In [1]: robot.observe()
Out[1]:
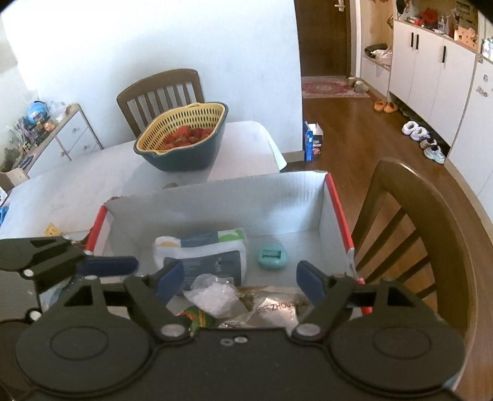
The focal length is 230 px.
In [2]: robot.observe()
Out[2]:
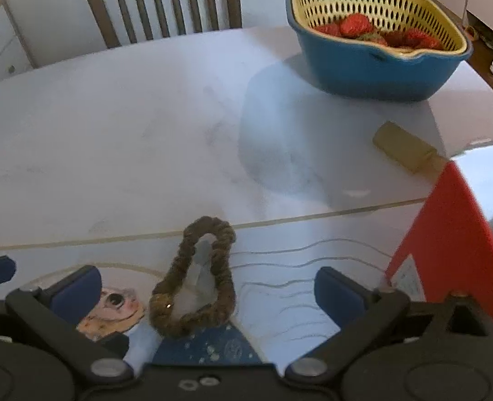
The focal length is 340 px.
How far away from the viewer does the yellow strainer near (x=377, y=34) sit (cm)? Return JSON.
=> {"answer_cm": 28.2}
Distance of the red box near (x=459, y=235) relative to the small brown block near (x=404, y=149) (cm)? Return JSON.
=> {"answer_cm": 15.5}
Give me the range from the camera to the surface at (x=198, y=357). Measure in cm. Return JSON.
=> {"answer_cm": 18.3}
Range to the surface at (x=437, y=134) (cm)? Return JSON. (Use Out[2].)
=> {"answer_cm": 27.6}
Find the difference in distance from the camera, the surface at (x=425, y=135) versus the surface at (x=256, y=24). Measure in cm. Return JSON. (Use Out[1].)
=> {"answer_cm": 54.6}
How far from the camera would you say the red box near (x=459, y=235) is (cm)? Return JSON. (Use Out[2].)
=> {"answer_cm": 11.8}
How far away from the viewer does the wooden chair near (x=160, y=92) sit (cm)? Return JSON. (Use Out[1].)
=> {"answer_cm": 103.2}
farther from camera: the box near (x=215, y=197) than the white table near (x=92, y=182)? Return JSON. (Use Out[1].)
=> {"answer": false}
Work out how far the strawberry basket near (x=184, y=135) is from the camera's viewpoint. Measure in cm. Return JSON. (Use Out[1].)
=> {"answer_cm": 43.2}
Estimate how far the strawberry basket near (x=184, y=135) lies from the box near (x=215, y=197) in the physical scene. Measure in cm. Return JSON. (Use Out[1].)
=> {"answer_cm": 23.6}
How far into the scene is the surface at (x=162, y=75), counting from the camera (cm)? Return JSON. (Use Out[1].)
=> {"answer_cm": 93.1}
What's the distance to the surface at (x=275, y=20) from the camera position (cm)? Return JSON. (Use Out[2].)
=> {"answer_cm": 104.4}
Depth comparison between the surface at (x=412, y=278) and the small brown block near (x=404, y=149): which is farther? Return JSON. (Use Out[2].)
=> {"answer": "small brown block near (x=404, y=149)"}
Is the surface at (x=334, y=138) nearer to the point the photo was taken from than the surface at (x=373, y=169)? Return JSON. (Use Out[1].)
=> {"answer": false}
